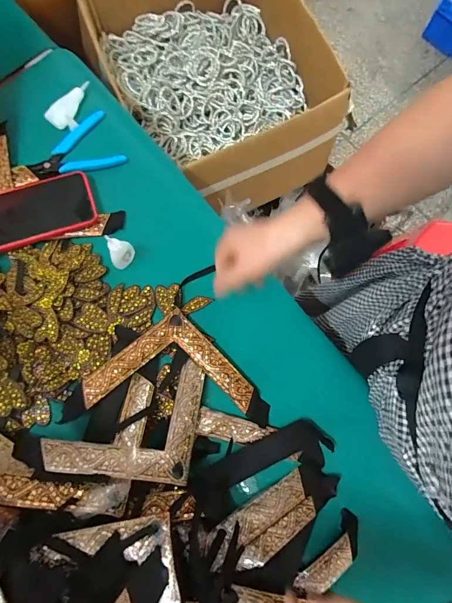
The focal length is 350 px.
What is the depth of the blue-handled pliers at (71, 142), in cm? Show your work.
Opposite edges: (27, 167), (127, 158)
Real size parallel to the image plane ≈ 14.0 cm
Size in pixels = √((127 - 27)² + (167 - 158)²) = 100 px
Distance = focal length × real size / size in pixels = 350 × 14.0 / 100 = 49.0 cm
